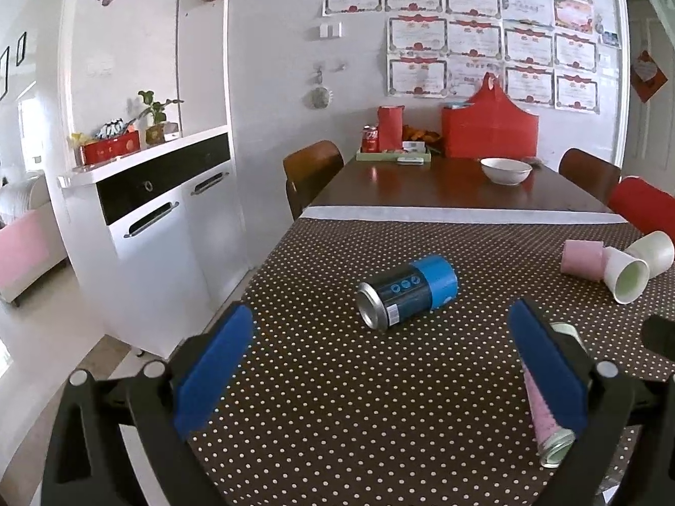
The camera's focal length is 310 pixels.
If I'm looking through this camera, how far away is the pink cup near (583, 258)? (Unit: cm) 41.7 centimetres or so.
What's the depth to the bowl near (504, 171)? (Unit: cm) Estimated at 89.6 centimetres.
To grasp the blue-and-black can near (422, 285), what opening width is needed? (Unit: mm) Approximately 61 millimetres.
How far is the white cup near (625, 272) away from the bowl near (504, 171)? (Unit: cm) My estimate is 56.7 centimetres.
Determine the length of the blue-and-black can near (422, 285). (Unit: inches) 5.0 inches or so.
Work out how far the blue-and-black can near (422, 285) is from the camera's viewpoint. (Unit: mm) About 359 millimetres.
